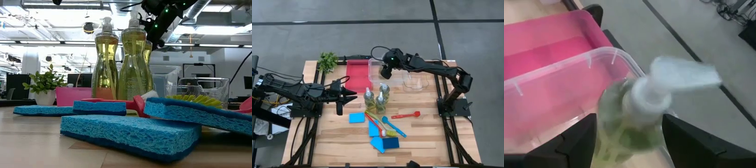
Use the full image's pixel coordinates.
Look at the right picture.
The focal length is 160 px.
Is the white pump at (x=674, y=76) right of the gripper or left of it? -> I'd say right.
